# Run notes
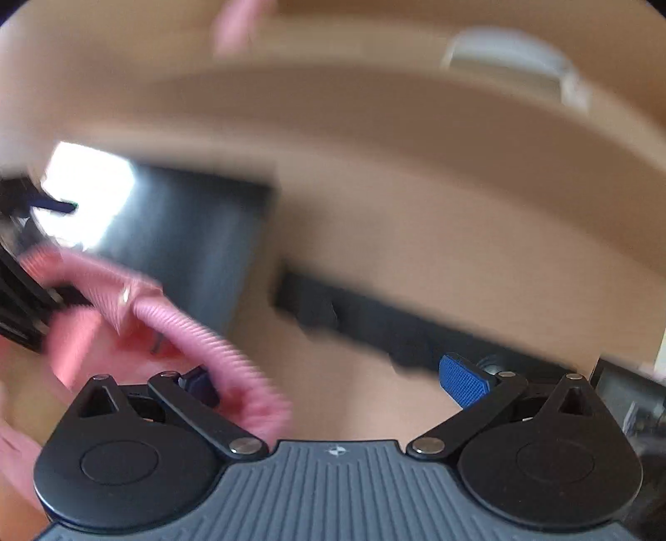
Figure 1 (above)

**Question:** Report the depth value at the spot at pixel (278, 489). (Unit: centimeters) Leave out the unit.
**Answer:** 4.4

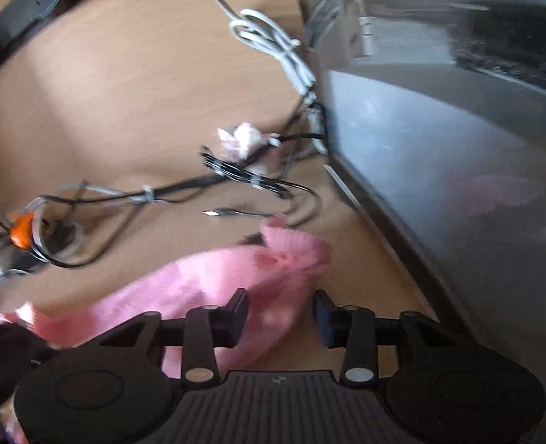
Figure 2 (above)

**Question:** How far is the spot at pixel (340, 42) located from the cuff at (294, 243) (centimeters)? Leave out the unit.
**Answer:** 17.9

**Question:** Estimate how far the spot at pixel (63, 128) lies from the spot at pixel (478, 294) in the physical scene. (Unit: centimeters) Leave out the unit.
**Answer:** 43.5

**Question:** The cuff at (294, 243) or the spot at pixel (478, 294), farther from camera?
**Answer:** cuff at (294, 243)

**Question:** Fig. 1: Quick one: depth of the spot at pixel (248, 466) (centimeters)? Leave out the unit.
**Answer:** 5.0

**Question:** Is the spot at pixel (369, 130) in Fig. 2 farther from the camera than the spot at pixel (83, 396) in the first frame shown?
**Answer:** Yes.

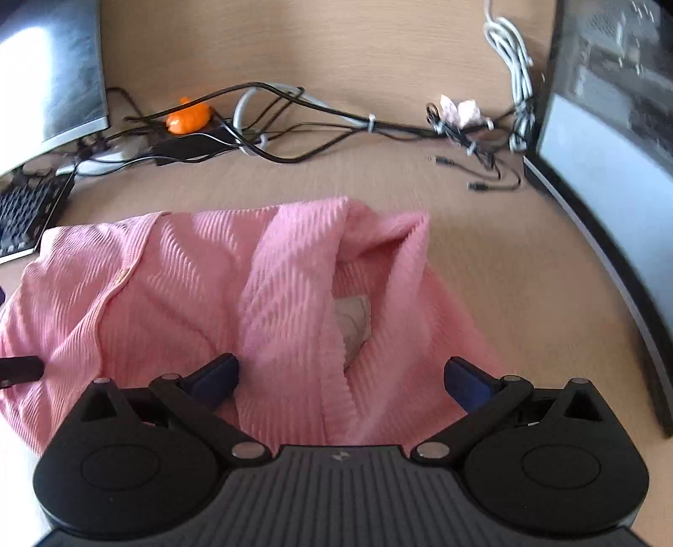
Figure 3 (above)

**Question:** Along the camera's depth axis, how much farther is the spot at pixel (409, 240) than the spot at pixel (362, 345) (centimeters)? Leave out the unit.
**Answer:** 3.9

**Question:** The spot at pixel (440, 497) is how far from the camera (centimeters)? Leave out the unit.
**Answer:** 4.3

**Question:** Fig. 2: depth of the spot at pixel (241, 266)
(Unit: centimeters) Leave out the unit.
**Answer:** 15.0

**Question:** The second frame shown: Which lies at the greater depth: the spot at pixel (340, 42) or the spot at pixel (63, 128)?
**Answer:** spot at pixel (63, 128)

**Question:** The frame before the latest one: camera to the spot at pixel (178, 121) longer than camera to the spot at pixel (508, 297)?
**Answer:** Yes.

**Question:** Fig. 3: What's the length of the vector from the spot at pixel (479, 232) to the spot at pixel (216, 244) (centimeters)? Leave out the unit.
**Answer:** 20.9

